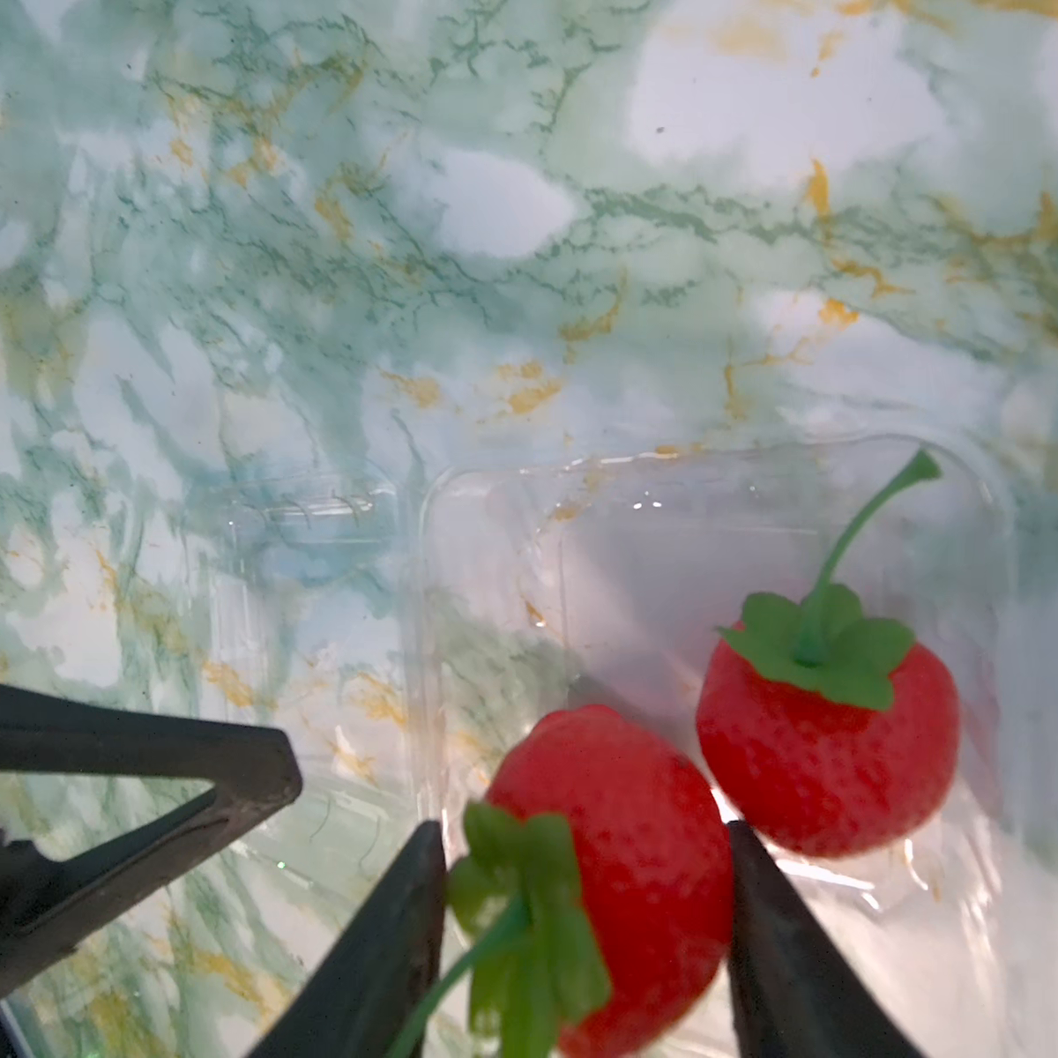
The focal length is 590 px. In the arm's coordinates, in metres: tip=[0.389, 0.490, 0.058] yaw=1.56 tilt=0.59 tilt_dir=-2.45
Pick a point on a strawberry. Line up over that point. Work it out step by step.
Strawberry: at (589, 890)
Where the gripper would land: (569, 854)
Gap right in the picture: about 0.008 m
Gap up in the picture: about 0.003 m
Picture right, in the arm's axes = (cos(yaw), sin(yaw)) = (cos(1.56), sin(1.56)) = (0.011, 1.000)
Picture up, in the arm's axes = (-sin(yaw), cos(yaw)) = (-1.000, 0.011)
Move = gap right * picture right + gap up * picture up = 0.008 * (0.011, 1.000) + 0.003 * (-1.000, 0.011) = (-0.003, 0.008) m
New position = tip + move = (0.389, 0.490) + (-0.003, 0.008) = (0.386, 0.498) m
Length of the move = sqrt((-0.003)^2 + 0.008^2) = 0.009 m
Already lined up (within 0.02 m)? 0.009 < 0.02, so yes
